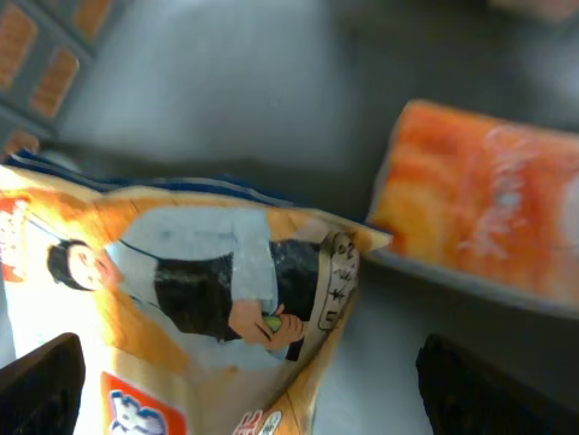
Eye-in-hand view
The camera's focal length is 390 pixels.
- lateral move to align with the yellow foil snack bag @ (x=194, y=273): Left 1.2 cm.
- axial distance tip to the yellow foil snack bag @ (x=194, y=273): 1.1 cm.
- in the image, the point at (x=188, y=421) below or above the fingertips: Below.
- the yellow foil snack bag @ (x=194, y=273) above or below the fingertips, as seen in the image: Above.
